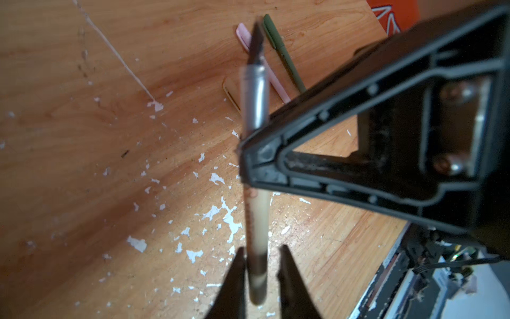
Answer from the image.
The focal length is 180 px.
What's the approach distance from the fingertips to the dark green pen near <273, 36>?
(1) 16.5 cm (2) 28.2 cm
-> (2) 28.2 cm
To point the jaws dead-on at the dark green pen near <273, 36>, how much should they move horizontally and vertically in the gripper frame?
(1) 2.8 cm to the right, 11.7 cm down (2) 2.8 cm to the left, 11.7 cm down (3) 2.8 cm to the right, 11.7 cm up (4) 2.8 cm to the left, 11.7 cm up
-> (3) 2.8 cm to the right, 11.7 cm up
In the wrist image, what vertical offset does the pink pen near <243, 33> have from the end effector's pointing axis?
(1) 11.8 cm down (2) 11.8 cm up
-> (2) 11.8 cm up
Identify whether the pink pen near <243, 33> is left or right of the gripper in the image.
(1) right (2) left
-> (2) left
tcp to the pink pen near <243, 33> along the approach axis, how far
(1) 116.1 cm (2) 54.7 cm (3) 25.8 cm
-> (3) 25.8 cm
